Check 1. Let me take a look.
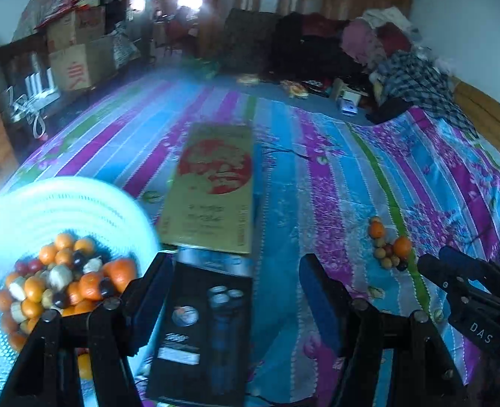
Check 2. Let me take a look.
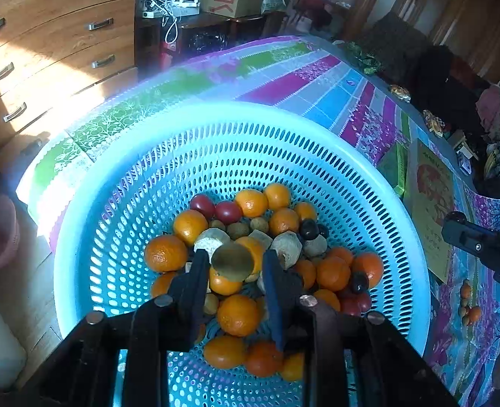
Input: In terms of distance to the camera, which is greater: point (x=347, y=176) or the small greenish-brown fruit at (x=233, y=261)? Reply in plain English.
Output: Given point (x=347, y=176) and the small greenish-brown fruit at (x=233, y=261), the farther one from the lens is point (x=347, y=176).
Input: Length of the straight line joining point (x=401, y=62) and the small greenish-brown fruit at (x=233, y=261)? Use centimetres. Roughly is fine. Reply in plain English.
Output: Between point (x=401, y=62) and the small greenish-brown fruit at (x=233, y=261), the distance is 200 centimetres.
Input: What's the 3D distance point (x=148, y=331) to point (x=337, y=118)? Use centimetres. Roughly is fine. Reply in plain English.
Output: From point (x=148, y=331) to point (x=337, y=118) it is 57 centimetres.
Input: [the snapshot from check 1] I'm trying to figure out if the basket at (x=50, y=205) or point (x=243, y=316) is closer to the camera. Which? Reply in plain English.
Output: Looking at the basket at (x=50, y=205) and point (x=243, y=316), what sits nearer the lens is point (x=243, y=316).
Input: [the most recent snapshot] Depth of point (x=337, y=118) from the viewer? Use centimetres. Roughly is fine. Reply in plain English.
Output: Looking through the camera, point (x=337, y=118) is about 51 centimetres away.
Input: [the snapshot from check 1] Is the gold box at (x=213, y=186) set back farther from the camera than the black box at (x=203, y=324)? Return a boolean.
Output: True
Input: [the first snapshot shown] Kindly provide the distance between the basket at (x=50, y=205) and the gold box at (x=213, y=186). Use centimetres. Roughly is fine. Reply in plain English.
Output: The Euclidean distance from the basket at (x=50, y=205) to the gold box at (x=213, y=186) measures 28 centimetres.
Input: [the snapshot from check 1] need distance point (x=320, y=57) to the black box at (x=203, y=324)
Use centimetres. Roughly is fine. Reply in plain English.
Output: Going straight from point (x=320, y=57) to the black box at (x=203, y=324) covers 163 centimetres.
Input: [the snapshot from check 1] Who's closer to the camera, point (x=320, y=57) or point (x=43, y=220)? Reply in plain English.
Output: Between point (x=320, y=57) and point (x=43, y=220), the one closer to the camera is point (x=43, y=220).
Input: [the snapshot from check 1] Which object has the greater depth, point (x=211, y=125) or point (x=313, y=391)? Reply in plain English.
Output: From the camera's viewpoint, the farther of point (x=211, y=125) and point (x=313, y=391) is point (x=211, y=125).
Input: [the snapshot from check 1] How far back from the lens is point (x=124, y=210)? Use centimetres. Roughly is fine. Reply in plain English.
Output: Relative to the camera, point (x=124, y=210) sits at a depth of 26 centimetres.
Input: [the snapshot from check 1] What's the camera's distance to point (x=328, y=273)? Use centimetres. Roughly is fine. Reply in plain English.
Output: The z-distance from the camera to point (x=328, y=273) is 38 centimetres.
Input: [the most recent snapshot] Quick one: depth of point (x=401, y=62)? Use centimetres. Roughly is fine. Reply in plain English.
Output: Point (x=401, y=62) sits 124 centimetres from the camera.
